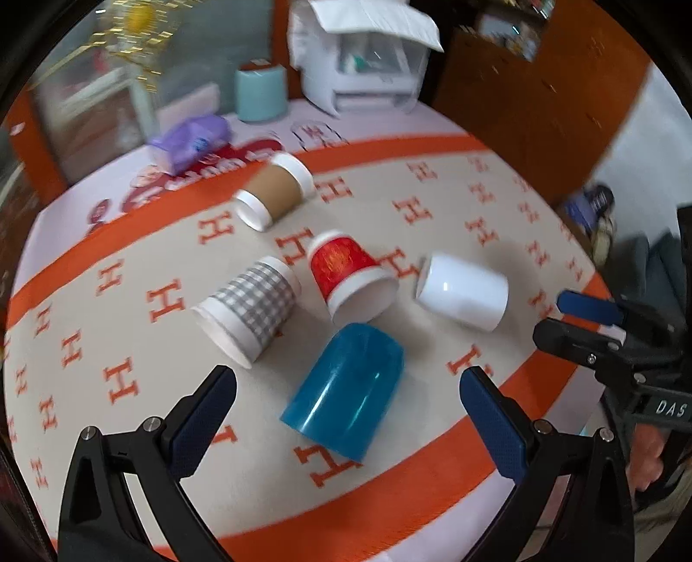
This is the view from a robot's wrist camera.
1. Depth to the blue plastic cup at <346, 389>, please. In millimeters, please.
184 mm
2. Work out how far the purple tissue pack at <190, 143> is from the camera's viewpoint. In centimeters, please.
34.1 cm
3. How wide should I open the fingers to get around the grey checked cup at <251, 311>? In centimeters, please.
6.0 cm
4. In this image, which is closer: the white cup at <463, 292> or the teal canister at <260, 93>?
the white cup
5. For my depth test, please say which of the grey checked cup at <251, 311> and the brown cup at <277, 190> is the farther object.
the brown cup
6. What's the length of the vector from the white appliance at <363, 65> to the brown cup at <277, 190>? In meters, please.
0.382 m
